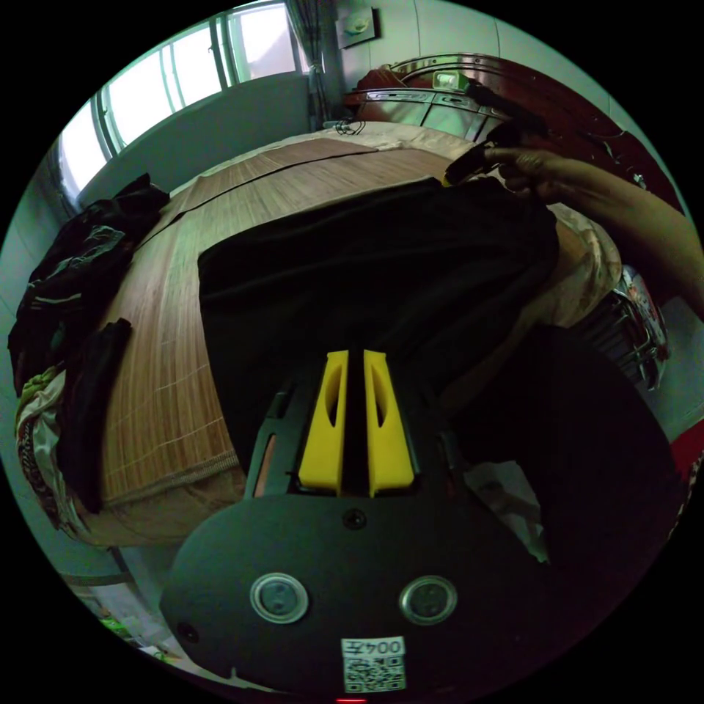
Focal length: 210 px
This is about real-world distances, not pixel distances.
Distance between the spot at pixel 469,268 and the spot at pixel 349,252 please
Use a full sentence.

Taking depth into account, the spot at pixel 469,268 and the spot at pixel 349,252 are 14.6 cm apart.

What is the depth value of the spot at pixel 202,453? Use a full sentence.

The z-distance from the camera to the spot at pixel 202,453 is 15.7 cm.

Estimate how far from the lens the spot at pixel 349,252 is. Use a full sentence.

The spot at pixel 349,252 has a depth from the camera of 23.3 cm.

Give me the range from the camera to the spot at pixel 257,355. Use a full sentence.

Looking through the camera, the spot at pixel 257,355 is about 18.8 cm away.

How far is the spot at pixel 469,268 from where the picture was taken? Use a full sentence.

Looking through the camera, the spot at pixel 469,268 is about 21.0 cm away.

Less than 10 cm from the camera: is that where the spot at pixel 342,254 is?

no

